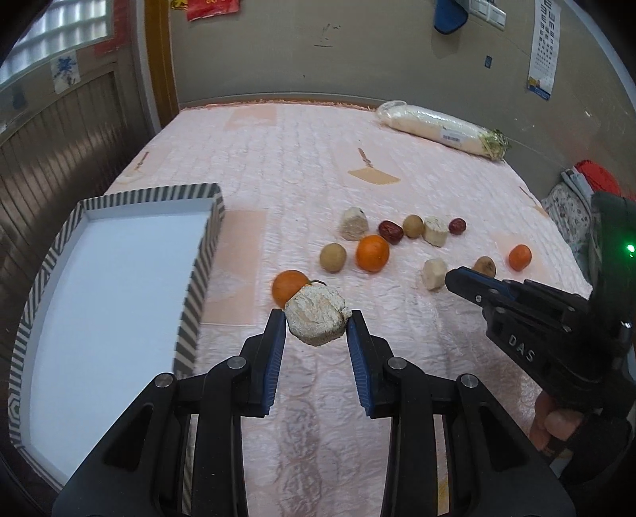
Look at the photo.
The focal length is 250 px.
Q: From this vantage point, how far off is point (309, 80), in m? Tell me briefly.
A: The camera sees point (309, 80) at a depth of 0.590 m.
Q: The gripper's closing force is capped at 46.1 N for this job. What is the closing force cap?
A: The closing force is capped at 46.1 N.
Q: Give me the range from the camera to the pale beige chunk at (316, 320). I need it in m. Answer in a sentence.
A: From where the picture was taken, the pale beige chunk at (316, 320) is about 0.112 m away.
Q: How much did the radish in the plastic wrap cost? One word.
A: Unknown
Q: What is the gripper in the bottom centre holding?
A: A whitish, rough-surfaced chunk
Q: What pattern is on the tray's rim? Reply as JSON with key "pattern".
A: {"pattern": "striped"}
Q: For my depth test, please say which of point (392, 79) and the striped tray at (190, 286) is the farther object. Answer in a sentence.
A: Given point (392, 79) and the striped tray at (190, 286), the farther one from the lens is point (392, 79).
